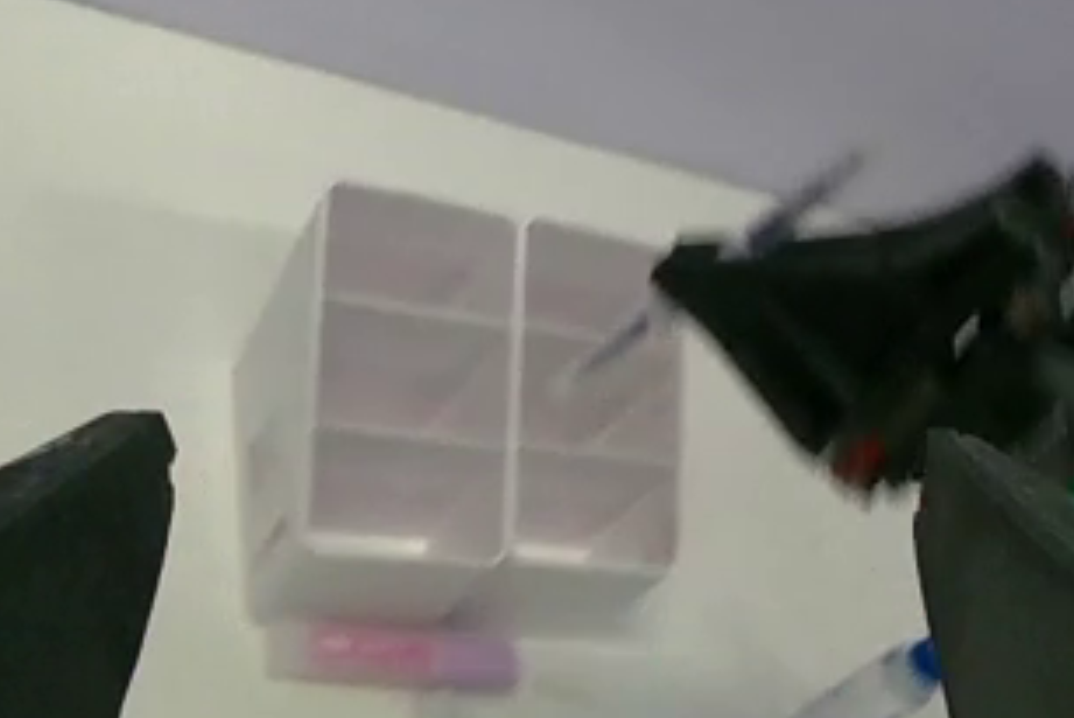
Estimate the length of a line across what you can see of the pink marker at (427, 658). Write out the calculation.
Physical size ~ 11.5 cm
Edges: (267, 648), (518, 665)
Size in pixels = sqrt((518 - 267)**2 + (665 - 648)**2) = 252 px
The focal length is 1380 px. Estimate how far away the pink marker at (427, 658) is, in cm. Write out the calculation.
Distance = focal length * physical size / size in pixels = 1380 * 11.5 / 252 = 63.0 cm
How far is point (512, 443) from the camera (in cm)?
60.8
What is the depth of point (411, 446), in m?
0.589
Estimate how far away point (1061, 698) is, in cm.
10.3
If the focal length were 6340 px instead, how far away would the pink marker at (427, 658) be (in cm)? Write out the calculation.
Distance = focal length * physical size / size in pixels = 6340 * 11.5 / 252 = 289.3 cm
